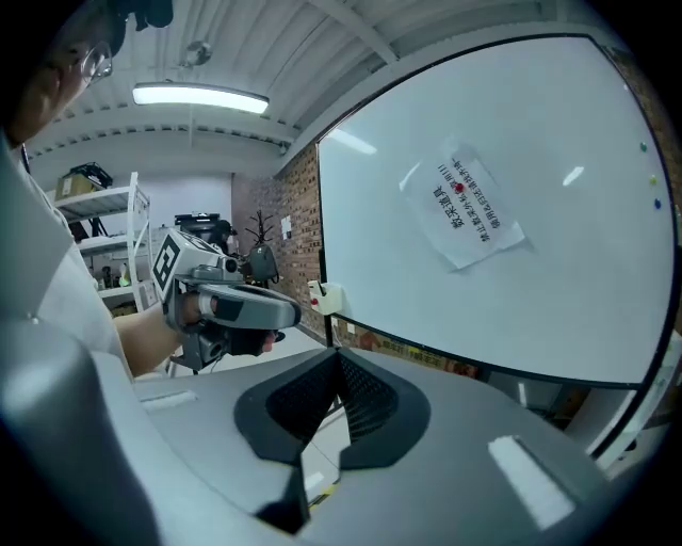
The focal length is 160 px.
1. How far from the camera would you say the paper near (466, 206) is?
That's 30.8 cm.
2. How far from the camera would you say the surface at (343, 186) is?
That's 60.7 cm.
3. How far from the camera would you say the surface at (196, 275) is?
That's 12.9 cm.
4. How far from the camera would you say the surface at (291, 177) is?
That's 197.7 cm.
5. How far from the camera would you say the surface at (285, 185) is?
That's 212.3 cm.
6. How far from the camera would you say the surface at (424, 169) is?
That's 36.5 cm.
